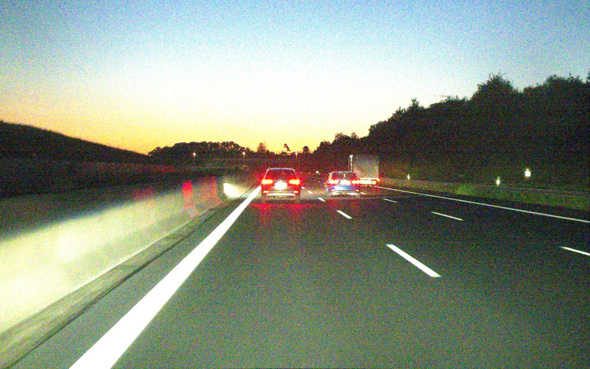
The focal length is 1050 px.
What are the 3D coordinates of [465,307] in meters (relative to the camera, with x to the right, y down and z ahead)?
(1.96, 1.43, 12.00)

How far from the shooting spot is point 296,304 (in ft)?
39.5

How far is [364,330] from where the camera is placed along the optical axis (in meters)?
10.1

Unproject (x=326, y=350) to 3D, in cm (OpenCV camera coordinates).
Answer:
(28, 144, 897)

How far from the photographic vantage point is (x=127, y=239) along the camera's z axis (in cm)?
1756

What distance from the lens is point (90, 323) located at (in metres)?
10.3

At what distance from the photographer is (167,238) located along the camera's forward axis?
72.9ft

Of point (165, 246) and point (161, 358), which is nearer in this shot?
point (161, 358)

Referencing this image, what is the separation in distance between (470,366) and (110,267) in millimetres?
7765

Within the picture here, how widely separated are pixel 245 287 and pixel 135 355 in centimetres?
477

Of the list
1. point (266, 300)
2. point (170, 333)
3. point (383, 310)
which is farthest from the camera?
point (266, 300)

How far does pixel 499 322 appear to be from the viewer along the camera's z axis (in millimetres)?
10788

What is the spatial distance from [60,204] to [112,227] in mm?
3526

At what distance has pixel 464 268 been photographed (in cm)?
1647

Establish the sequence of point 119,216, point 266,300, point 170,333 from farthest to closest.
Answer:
1. point 119,216
2. point 266,300
3. point 170,333

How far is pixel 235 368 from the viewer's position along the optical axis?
8.28m

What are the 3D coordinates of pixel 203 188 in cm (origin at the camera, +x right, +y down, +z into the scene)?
(-293, 27, 3432)

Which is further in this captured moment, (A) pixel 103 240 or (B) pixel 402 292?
(A) pixel 103 240

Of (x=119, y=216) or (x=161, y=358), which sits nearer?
(x=161, y=358)

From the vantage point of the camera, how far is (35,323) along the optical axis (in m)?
10.6

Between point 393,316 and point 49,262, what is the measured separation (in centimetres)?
394

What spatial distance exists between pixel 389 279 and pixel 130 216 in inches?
214

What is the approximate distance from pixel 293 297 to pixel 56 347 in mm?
4295
